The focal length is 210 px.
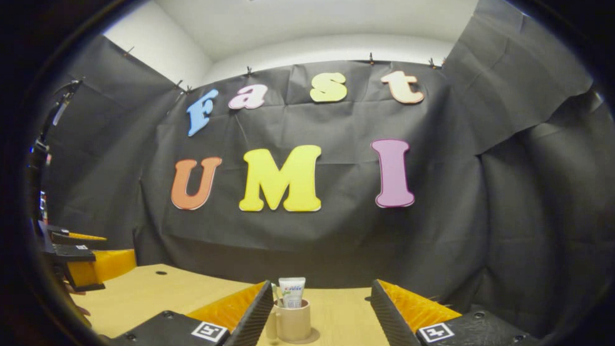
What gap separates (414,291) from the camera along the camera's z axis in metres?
0.54

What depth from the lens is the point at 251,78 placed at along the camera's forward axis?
1209 mm

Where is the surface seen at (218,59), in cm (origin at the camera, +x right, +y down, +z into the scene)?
(-123.1, -179.2, 208.5)

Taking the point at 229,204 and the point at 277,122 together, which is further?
the point at 277,122

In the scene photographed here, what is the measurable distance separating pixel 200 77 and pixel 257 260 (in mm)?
2321

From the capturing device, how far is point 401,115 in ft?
2.77

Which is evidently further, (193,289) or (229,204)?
(229,204)

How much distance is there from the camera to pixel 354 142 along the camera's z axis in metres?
0.82

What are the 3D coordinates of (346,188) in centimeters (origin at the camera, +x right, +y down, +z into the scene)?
(14.5, 6.2, 72.8)

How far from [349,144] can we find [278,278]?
0.68 meters

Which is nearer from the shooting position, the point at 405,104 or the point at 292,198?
the point at 292,198

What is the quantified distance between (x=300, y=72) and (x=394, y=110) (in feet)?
2.07

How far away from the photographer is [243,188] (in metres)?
0.84

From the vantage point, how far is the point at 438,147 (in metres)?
0.73

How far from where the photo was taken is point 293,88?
1.05 metres

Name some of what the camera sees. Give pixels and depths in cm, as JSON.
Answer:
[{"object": "cup", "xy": [293, 322], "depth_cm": 26.7}]

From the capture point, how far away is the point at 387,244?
632 millimetres

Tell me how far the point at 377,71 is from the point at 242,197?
3.633ft
